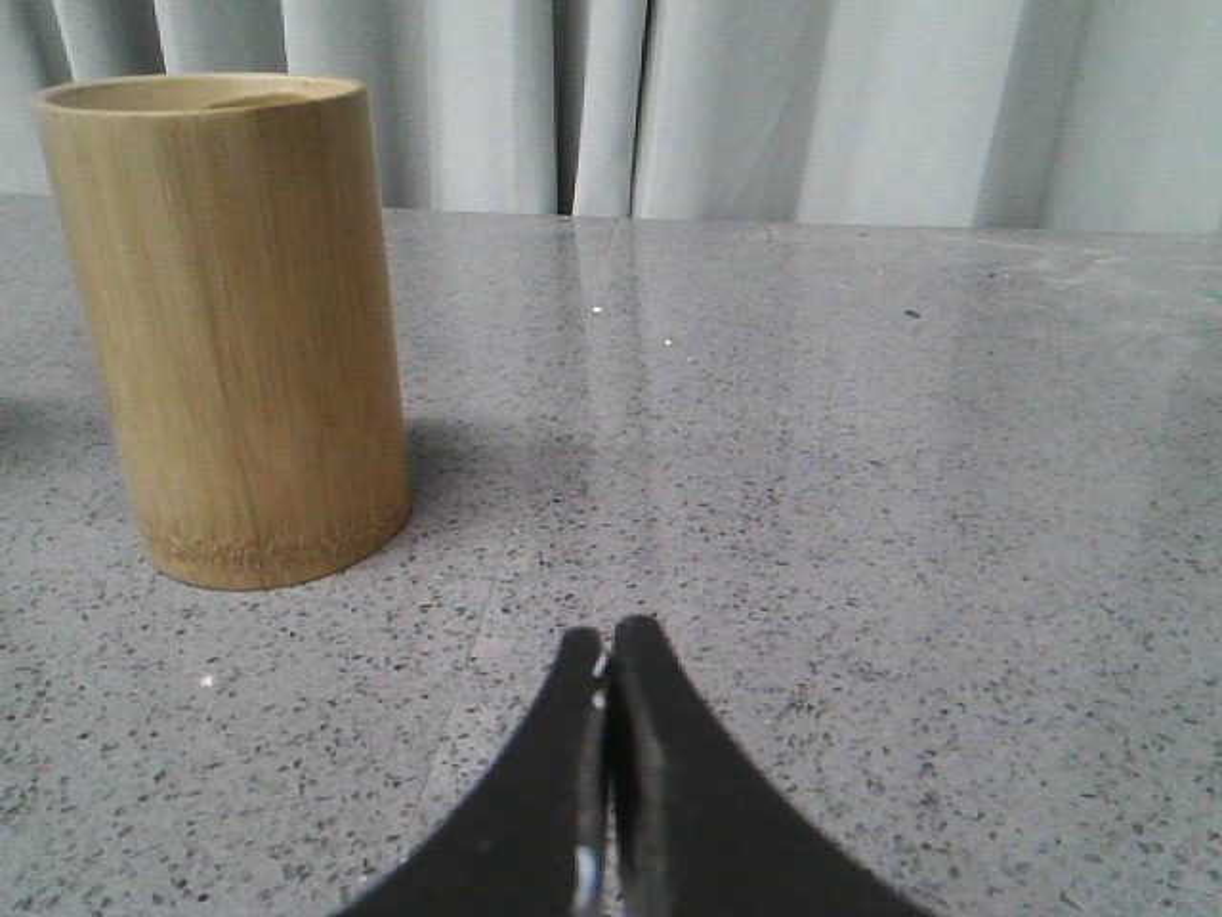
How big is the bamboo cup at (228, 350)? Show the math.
Actual size ≈ 14.8 cm
Edges: (198, 75), (255, 586)
Apparent size = √((255 − 198)² + (586 − 75)²) = 514 px
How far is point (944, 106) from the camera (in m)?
0.626
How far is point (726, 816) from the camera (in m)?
0.072
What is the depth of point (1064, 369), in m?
0.421
